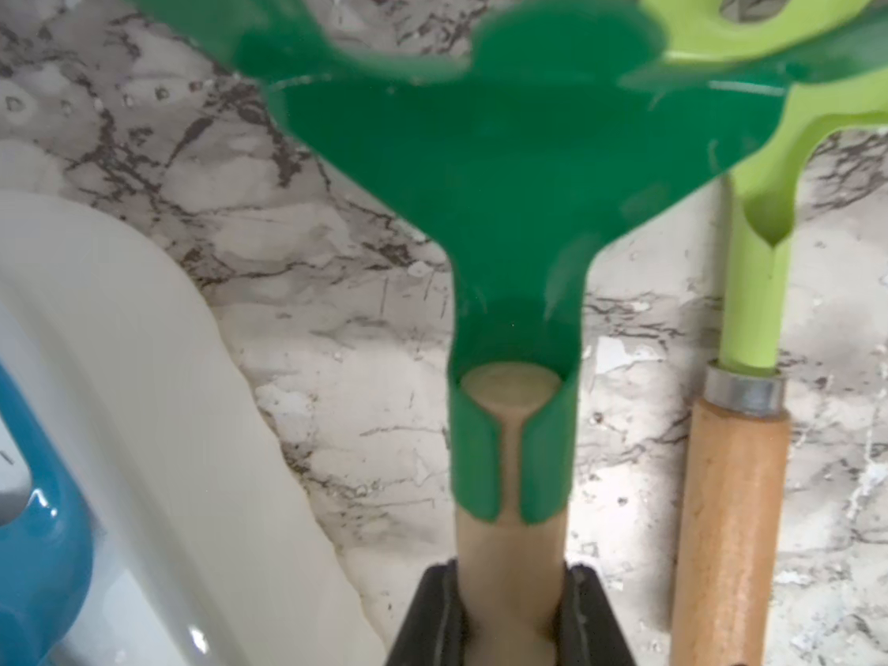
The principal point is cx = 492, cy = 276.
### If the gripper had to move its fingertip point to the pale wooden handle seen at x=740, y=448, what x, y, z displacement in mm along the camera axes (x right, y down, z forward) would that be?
(58, -15, 33)

